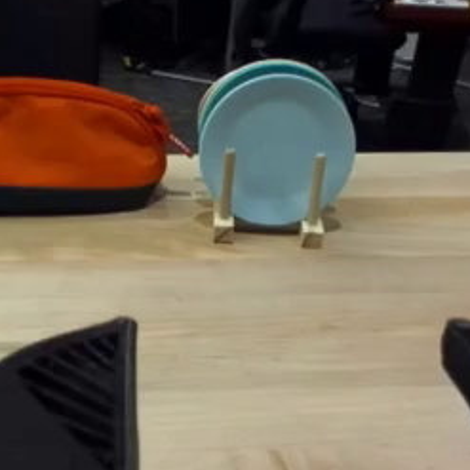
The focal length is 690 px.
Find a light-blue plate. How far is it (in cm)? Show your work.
Location: (282, 120)
Endpoints: (206, 184), (348, 113)
Size in pixels = √((348 - 206)² + (184 - 113)²) = 159 px
Real size ≈ 11.4 cm
Depth = focal length · real size / size in pixels = 690 · 11.4 / 159 = 49.5 cm
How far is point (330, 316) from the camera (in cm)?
46.8
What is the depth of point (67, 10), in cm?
140.6
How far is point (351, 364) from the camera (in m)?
0.432
